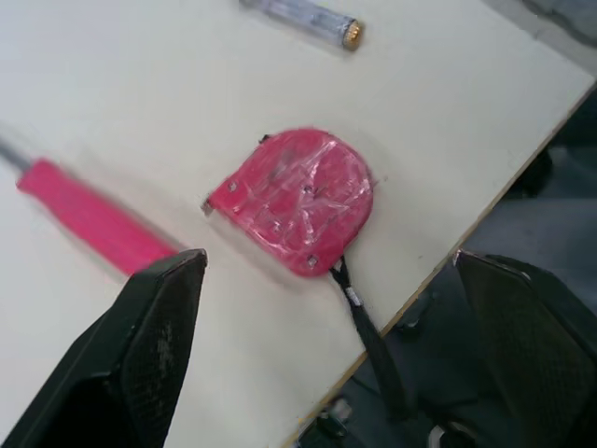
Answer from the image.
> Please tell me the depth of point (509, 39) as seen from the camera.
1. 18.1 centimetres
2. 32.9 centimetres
1
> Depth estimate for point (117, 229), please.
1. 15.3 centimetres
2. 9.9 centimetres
1
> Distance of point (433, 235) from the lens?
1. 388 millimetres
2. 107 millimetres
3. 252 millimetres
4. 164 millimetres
4
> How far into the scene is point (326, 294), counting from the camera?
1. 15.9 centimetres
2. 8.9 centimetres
1
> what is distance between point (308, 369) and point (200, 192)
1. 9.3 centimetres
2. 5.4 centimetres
1
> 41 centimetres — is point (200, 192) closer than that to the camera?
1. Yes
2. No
1
